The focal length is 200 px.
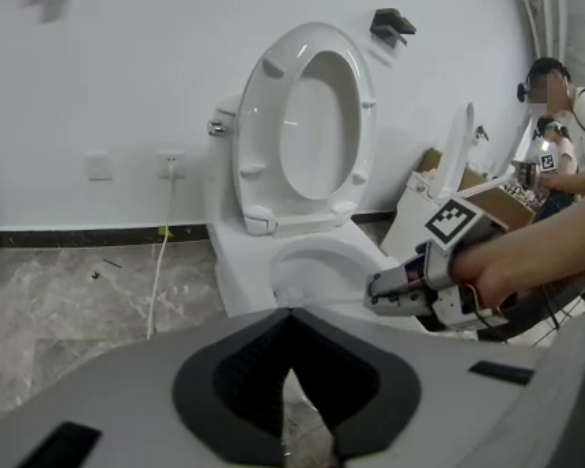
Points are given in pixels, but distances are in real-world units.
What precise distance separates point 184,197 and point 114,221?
0.289m

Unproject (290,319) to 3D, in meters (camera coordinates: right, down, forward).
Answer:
(-0.001, 0.043, 0.102)

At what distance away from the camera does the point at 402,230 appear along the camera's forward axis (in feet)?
3.507

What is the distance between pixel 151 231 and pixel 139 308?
0.992ft

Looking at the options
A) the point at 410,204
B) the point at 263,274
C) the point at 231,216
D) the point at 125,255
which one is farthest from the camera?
the point at 410,204

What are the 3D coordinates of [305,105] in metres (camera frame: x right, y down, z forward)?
(0.030, -0.272, 0.384)

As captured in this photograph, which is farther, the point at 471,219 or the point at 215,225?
the point at 215,225

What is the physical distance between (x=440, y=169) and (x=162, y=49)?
3.867 feet

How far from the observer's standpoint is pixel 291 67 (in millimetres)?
287

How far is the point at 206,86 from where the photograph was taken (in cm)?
48.2

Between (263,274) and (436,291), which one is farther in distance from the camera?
(263,274)

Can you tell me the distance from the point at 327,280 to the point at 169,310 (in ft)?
1.668

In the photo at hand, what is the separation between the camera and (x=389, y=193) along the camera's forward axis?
133.7cm

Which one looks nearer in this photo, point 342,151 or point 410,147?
point 342,151

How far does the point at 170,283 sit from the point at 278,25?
0.934 m

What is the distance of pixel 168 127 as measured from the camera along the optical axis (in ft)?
1.675

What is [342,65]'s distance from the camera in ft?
1.110

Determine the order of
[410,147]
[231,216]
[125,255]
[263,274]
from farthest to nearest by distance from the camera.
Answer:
[410,147], [125,255], [231,216], [263,274]

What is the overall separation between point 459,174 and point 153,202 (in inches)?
62.54

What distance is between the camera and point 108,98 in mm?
368

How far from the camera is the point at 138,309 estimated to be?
1.810 feet

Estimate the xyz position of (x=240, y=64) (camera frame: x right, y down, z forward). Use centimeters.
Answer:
(-15.4, -50.5, 47.8)

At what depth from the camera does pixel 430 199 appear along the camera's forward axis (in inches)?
35.44
